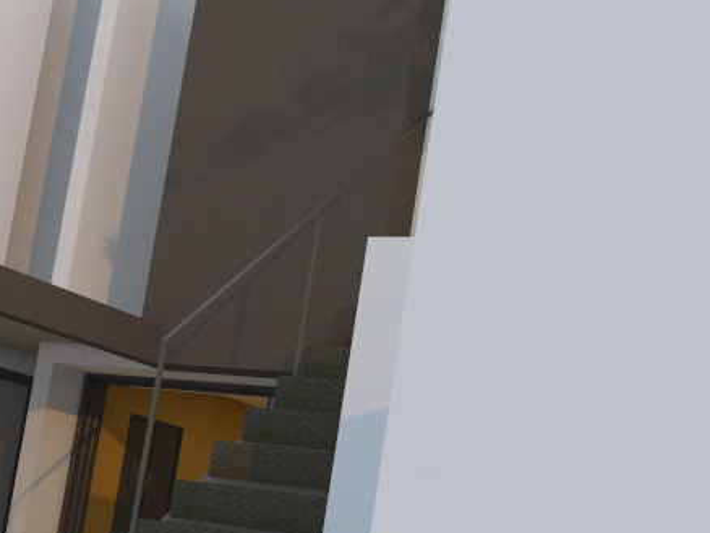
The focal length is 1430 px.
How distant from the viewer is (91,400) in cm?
1045

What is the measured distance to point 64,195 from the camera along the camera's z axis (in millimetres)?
11628

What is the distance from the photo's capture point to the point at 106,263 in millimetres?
10635

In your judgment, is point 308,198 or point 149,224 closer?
point 308,198

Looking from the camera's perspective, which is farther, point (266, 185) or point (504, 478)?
point (266, 185)

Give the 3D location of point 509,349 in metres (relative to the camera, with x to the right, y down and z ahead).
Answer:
(0.14, 0.07, 1.30)

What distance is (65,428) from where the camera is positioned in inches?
404

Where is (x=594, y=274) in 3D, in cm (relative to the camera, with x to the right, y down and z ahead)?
(21, 1, 128)

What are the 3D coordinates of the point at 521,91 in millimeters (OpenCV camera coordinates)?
(152, -161, 1362)

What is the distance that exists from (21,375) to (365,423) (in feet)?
18.9

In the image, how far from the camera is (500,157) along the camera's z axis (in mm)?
1354

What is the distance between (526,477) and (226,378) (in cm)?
836

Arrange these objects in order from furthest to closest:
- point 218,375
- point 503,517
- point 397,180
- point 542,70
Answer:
point 218,375 → point 397,180 → point 542,70 → point 503,517

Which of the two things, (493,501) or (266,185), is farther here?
(266,185)

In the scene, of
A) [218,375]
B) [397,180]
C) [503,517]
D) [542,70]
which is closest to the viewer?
[503,517]

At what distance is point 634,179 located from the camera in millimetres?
1284

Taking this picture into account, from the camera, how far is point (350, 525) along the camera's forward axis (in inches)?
231

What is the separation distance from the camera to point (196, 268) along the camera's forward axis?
9334 mm

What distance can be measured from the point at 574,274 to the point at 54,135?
36.0 ft

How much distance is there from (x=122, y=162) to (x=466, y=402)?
382 inches

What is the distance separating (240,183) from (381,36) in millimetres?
1289

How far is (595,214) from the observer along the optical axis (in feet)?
4.24

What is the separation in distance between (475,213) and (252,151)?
8.07m
